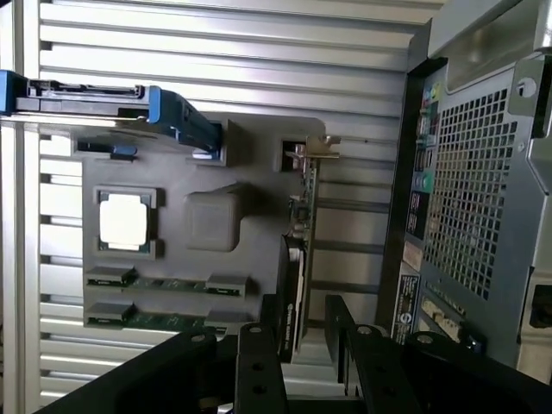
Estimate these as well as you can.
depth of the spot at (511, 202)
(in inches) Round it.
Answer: I'd say 6 in.
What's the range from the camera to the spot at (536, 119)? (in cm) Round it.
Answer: Maybe 15 cm.
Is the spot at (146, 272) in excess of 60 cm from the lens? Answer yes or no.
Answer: No.
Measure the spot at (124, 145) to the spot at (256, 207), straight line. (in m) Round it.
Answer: roughly 0.12 m
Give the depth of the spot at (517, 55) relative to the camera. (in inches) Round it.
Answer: Its depth is about 7 in.
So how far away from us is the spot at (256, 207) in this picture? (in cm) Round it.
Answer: The spot at (256, 207) sits about 31 cm away.
